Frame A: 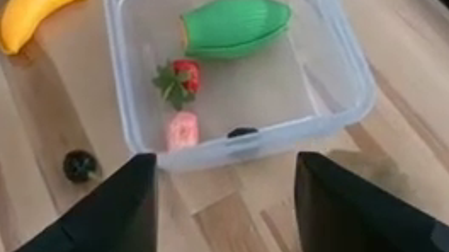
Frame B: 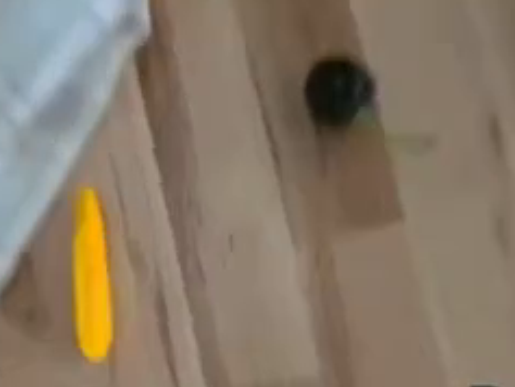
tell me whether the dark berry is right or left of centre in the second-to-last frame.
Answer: Left.
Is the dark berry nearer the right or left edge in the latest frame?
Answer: Right.
